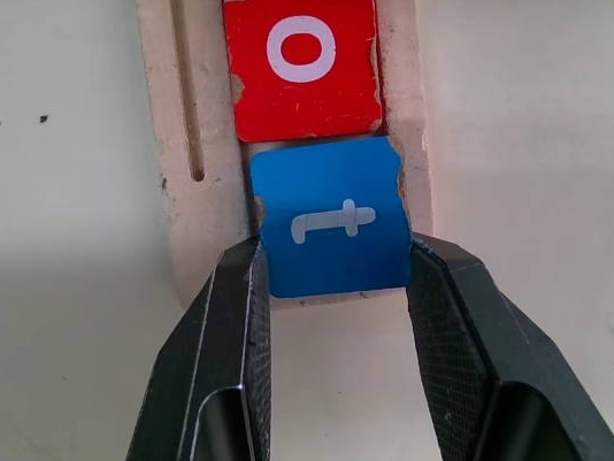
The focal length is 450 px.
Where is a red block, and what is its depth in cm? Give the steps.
Pixel: (301, 41)
Edge pixels: (230, 68), (375, 55)
Size in the image = √((375 − 230)² + (68 − 55)²) = 146 px
True size ≈ 3.0 cm
Depth = focal length × true size ÷ size in the image = 450 × 3.0 ÷ 146 = 9.2 cm
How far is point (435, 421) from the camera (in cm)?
8.0
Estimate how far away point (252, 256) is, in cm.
8.6
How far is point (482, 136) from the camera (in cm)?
10.3
